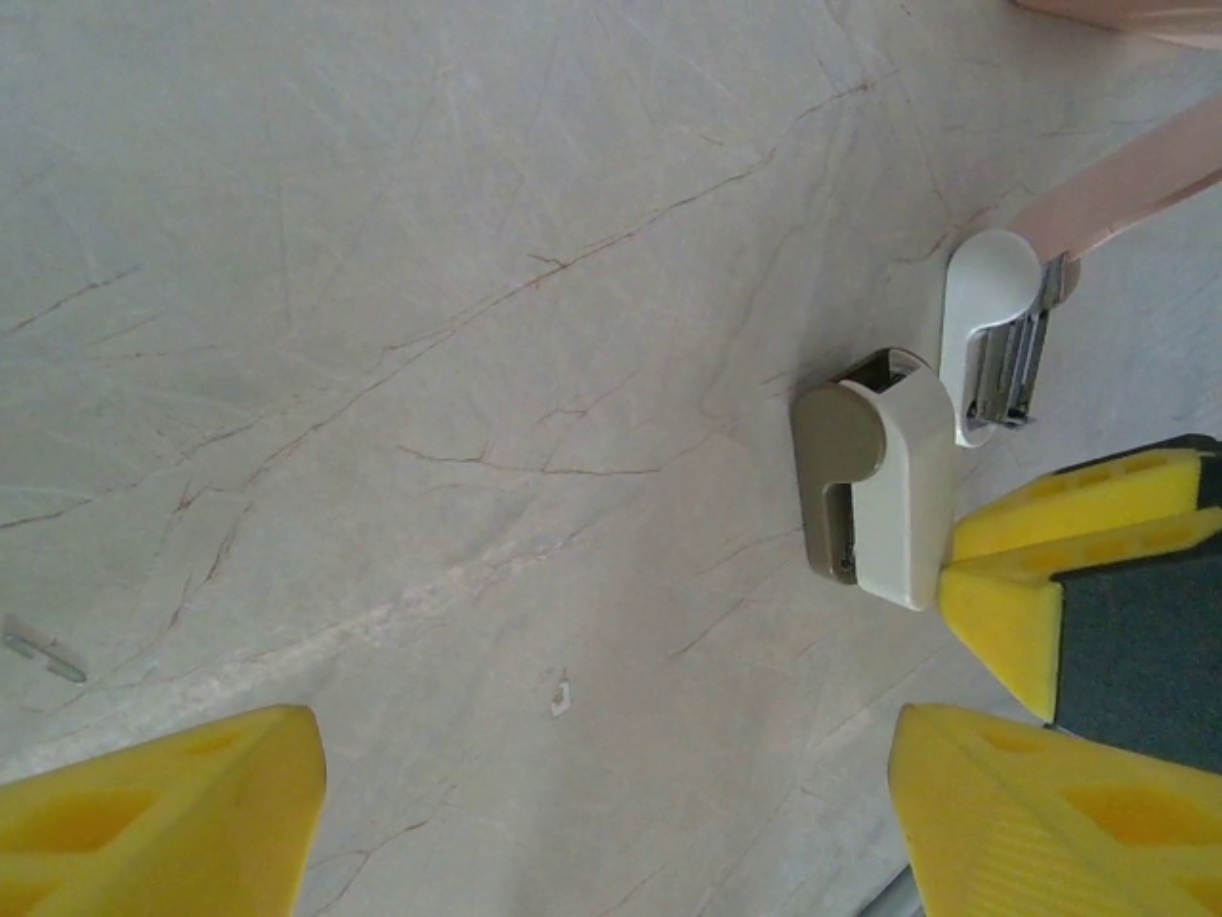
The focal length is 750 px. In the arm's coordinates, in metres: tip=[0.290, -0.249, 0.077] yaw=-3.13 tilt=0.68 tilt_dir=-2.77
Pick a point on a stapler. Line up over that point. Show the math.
Stapler: at (871, 428)
Going straight down, the gripper lands at: (411, 595)
Offset right in the picture ≈ 0.100 m
Offset up in the picture ≈ 0.023 m
Picture right, in the arm's axes = (cos(yaw), sin(yaw)) = (cos(-3.13), sin(-3.13)) = (-1.000, -0.012)
Picture up, in the arm's axes = (-sin(yaw), cos(yaw)) = (0.012, -1.000)
Move = offset right × picture right + offset up × picture up = 0.100 × (-1.000, -0.012) + 0.023 × (0.012, -1.000) = (-0.100, -0.024) m
New position = tip + move = (0.290, -0.249) + (-0.100, -0.024) = (0.190, -0.273) m
Length of the move = √((-0.100)² + (-0.024)²) = 0.103 m
Lined up already (within 0.02 m)? 0.103 ≥ 0.02, so no
